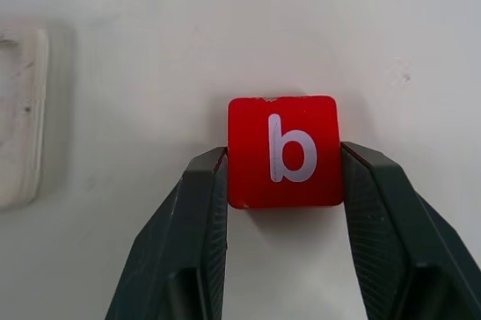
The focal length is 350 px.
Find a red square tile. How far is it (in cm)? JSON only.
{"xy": [283, 140], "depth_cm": 9.8}
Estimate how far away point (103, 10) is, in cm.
11.9
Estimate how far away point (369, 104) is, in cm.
11.8
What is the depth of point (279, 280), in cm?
10.0
